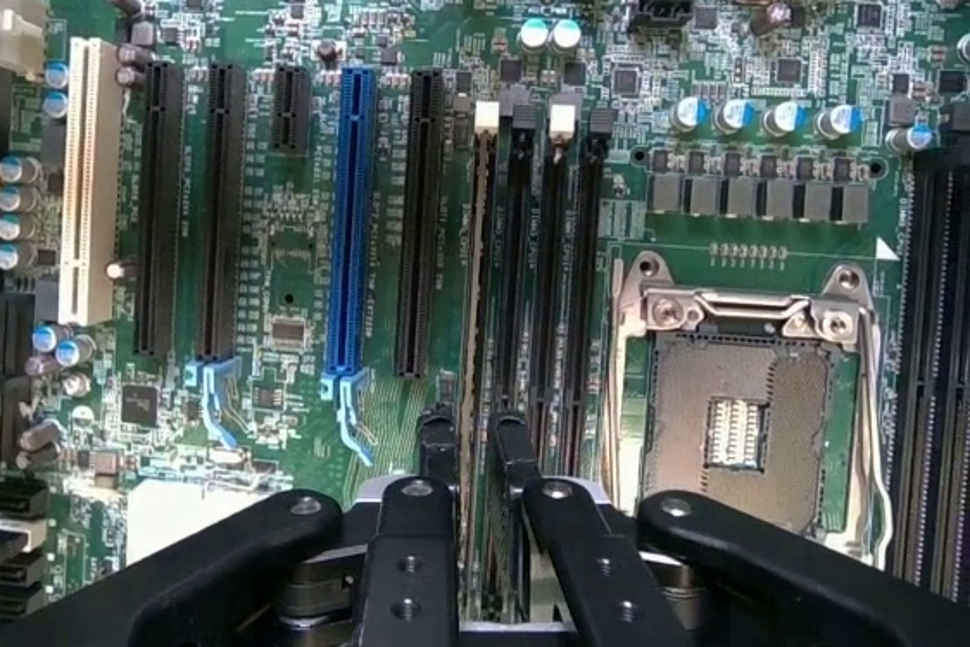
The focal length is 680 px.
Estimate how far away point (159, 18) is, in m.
0.212
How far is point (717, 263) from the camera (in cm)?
19.7
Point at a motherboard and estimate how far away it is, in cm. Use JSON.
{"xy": [401, 176], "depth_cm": 20.5}
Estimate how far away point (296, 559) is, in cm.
9.8
